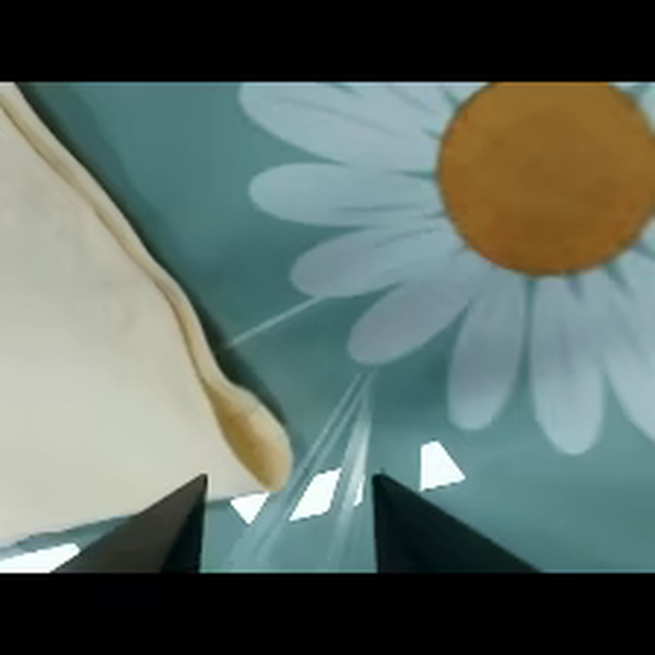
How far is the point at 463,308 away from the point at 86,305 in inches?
3.99

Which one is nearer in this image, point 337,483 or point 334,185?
point 334,185

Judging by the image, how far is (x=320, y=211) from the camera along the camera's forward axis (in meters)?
0.14

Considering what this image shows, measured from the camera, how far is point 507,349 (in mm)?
141

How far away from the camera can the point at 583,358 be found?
0.443 ft

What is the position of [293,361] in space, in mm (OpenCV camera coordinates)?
(2, -1, 169)

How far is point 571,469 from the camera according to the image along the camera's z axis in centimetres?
15.1

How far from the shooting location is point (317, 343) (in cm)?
16.2

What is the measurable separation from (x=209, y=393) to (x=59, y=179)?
0.07 metres

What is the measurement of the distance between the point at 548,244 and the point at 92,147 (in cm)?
10.7

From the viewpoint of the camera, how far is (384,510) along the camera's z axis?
7.06 inches

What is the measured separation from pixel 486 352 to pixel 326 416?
0.158 ft

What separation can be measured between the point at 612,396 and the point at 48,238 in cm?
14.1

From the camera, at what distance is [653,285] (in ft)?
0.40

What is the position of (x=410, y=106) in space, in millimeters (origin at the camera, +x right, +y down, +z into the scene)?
(23, -48, 124)

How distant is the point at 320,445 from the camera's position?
18.1cm

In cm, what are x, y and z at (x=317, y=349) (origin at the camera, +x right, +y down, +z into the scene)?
(0.8, -0.4, 16.3)

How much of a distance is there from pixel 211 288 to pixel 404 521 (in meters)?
0.07

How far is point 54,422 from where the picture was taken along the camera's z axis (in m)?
0.20

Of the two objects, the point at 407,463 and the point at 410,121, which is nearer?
the point at 410,121

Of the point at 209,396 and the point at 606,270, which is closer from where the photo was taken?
the point at 606,270
